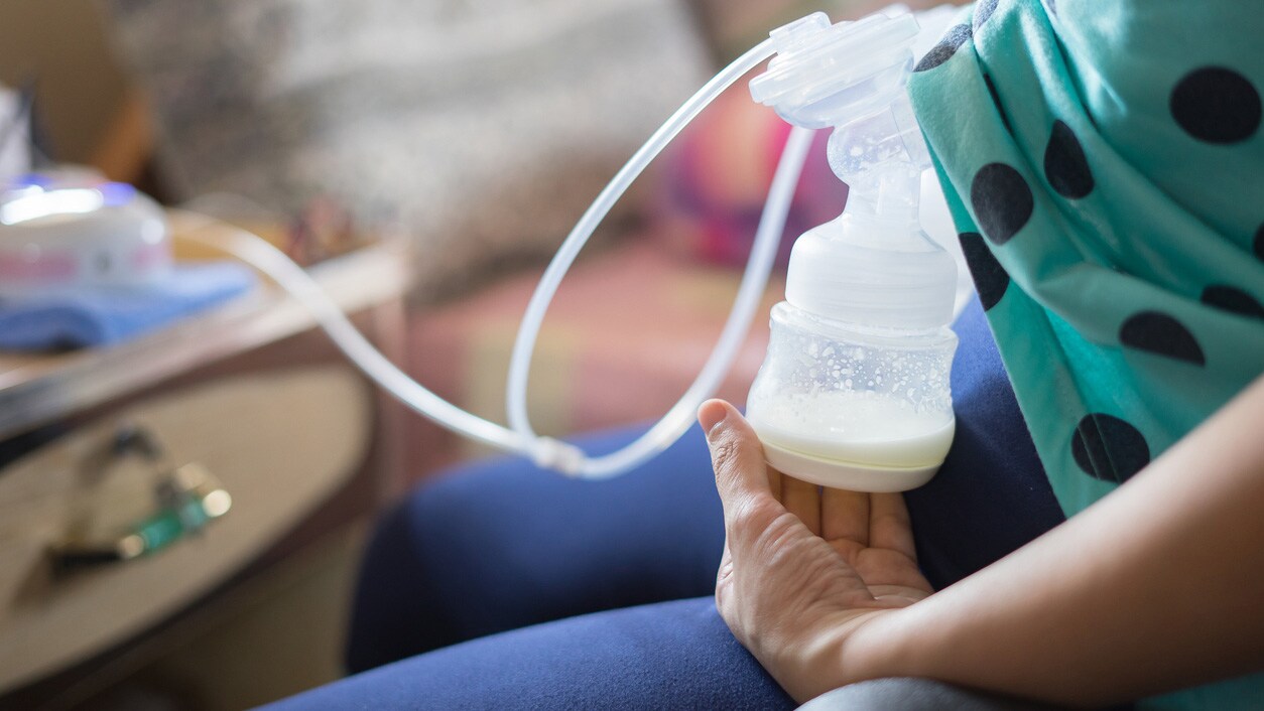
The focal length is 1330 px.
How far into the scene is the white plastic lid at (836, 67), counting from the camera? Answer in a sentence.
The white plastic lid at (836, 67) lies at roughly 43.7 cm from the camera.
